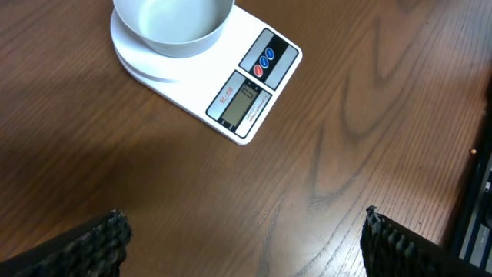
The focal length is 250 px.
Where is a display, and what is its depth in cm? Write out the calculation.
Location: (240, 105)
Endpoints: (228, 122), (251, 88)
Size in the image = sqrt((251 - 228)**2 + (122 - 88)**2) = 41 px
True size ~ 5.1 cm
Depth = focal length * true size / size in the image = 250 * 5.1 / 41 = 31.1 cm
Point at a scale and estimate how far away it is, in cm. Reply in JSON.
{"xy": [224, 84], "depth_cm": 30.0}
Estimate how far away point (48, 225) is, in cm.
26.3
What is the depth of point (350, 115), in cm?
33.3
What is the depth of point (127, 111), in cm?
30.0
